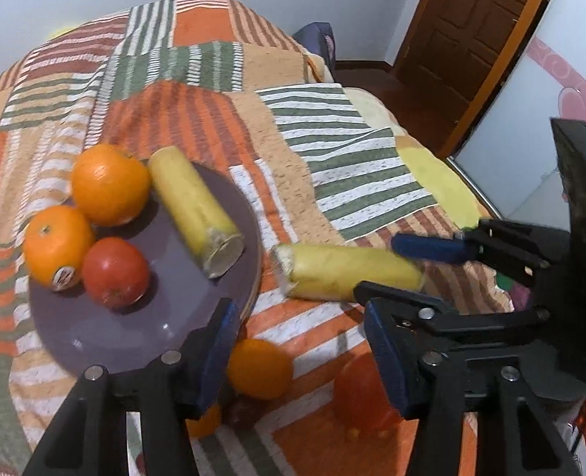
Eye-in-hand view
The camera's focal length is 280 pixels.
[INFO] closer to viewer the point at (x=228, y=149) vs the point at (x=420, y=79): the point at (x=228, y=149)
[INFO] extra depth of the point at (x=453, y=281) over the purple plate at pixel (x=130, y=326): 5.9 cm
[INFO] camera-nearest of the wooden door at pixel (x=473, y=33) and the loose orange at pixel (x=261, y=369): the loose orange
[INFO] camera depth of the red tomato at pixel (x=116, y=272): 13.6 cm
[INFO] camera range to the point at (x=165, y=437): 4.5 cm
[INFO] direct distance the loose orange at pixel (x=261, y=369)–the red tomato at pixel (x=116, y=272): 9.8 cm
[INFO] the reddish fruit at pixel (x=362, y=398) distance from viewpoint: 12.2 cm
[INFO] the point at (x=348, y=181) depth: 25.7 cm
